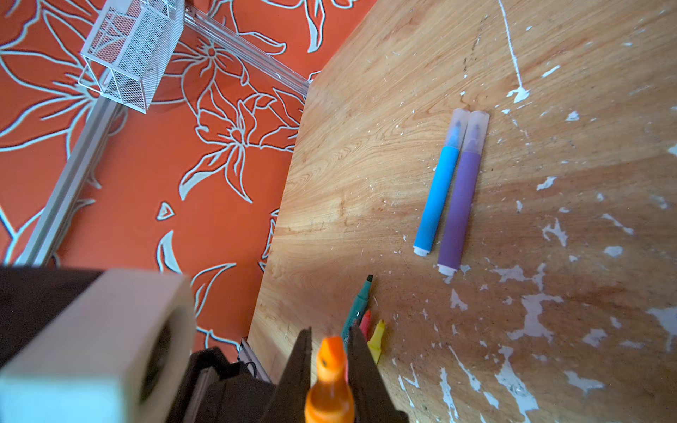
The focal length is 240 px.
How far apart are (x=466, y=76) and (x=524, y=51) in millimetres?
50

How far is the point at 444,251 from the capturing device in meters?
0.20

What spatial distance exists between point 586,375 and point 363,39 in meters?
0.56

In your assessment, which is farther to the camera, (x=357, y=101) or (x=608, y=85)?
(x=357, y=101)

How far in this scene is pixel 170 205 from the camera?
57.0 centimetres

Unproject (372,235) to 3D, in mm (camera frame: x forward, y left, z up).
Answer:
(296, -52, -36)

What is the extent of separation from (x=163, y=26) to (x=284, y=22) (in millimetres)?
275

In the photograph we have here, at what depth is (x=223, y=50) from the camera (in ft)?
2.24

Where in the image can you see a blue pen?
[437,197]

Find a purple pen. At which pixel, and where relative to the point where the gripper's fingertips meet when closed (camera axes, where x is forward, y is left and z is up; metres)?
[461,209], offset (0.101, -0.109, 0.047)

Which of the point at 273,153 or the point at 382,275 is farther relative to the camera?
the point at 273,153

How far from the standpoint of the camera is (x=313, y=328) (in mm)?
350

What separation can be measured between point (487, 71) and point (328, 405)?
0.28 m

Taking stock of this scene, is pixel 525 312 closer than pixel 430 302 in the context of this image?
Yes

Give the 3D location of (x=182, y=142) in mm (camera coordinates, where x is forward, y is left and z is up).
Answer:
(600, 374, 147)

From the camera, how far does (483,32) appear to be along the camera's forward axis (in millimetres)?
240

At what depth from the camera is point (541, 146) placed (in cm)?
16.8

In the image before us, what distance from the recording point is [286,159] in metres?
0.74

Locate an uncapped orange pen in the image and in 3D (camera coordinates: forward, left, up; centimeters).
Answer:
(330, 381), at (8.0, 0.0, -5.6)

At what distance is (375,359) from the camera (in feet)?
0.75
